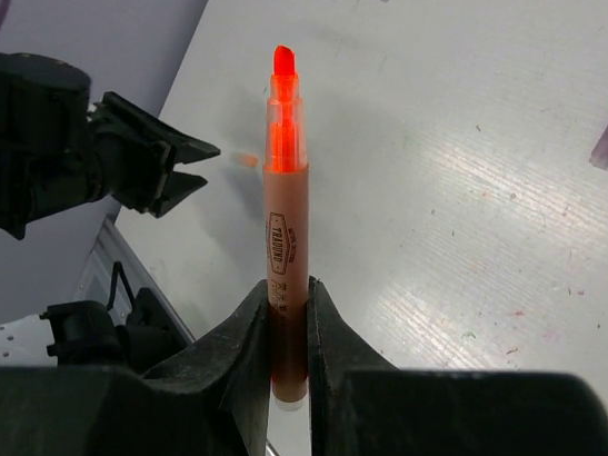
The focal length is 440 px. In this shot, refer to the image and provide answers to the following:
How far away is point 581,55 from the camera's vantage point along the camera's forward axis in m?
0.309

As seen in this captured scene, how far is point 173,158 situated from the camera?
40.8cm

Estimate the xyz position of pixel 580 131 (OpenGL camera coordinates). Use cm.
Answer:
(19.3, 6.7, -30.1)

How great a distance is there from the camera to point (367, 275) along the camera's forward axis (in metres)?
0.397

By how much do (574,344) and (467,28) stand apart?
265mm

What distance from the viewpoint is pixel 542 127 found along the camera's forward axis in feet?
1.045

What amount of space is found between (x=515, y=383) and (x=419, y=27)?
430mm

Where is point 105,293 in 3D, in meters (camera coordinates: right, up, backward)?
(-0.326, -0.107, -0.713)

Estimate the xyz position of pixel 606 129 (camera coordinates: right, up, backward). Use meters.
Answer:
(0.204, 0.066, -0.292)

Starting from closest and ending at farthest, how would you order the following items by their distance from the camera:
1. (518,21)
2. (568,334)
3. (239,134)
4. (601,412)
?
(601,412), (568,334), (518,21), (239,134)

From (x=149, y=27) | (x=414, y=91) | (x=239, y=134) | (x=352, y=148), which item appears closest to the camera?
(x=414, y=91)

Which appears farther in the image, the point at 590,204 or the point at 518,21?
the point at 518,21

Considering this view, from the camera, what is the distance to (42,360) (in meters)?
0.436

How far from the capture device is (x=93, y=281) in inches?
29.24

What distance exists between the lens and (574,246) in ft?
0.959

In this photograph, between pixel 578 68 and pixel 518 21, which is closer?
pixel 578 68

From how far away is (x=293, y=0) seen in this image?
52.8 cm

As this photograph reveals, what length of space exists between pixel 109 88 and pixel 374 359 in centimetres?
69.5

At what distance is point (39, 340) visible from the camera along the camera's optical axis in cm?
44.5

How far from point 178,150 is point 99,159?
0.227 feet

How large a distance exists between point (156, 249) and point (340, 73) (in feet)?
1.206

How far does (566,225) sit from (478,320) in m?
0.092

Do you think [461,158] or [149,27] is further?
[149,27]
